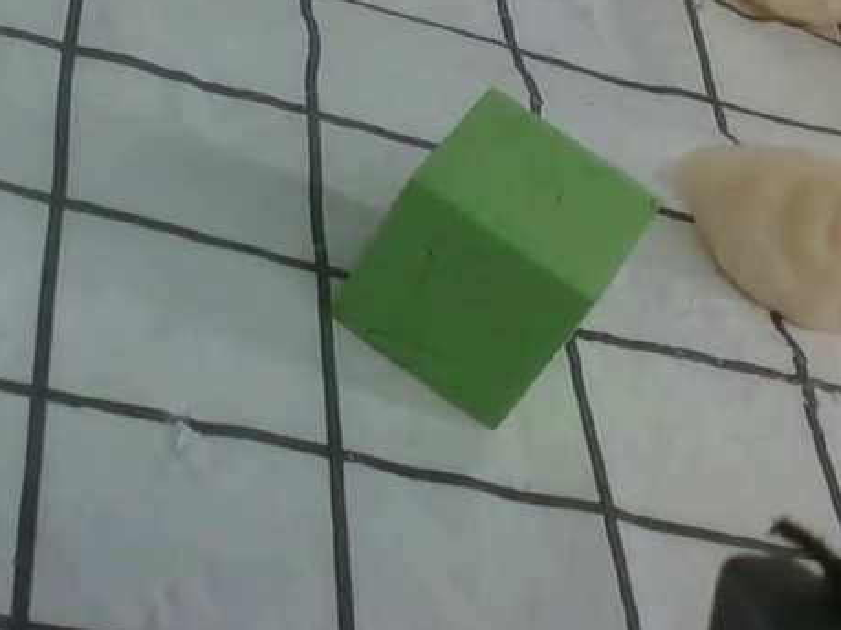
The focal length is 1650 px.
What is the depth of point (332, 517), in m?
0.254
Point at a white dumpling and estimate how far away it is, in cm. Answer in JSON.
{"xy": [832, 237], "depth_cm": 31.9}
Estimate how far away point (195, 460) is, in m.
0.253
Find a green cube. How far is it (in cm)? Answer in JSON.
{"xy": [513, 224], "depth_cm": 26.0}
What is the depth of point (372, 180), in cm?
31.1
